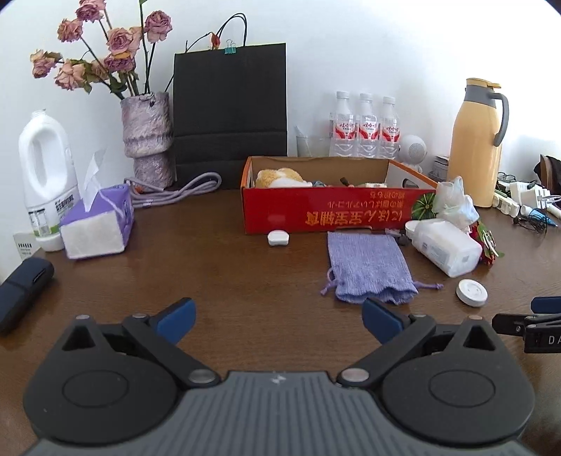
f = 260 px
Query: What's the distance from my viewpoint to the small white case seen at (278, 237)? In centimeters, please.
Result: 34.5
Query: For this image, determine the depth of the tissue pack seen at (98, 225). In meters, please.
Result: 0.298
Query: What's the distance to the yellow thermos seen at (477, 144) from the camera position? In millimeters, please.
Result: 446
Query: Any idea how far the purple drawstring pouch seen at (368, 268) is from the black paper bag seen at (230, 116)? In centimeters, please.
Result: 42.4
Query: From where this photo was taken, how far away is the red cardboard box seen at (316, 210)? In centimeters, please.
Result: 36.4
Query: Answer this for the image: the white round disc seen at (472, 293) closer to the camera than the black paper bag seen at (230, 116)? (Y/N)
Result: Y
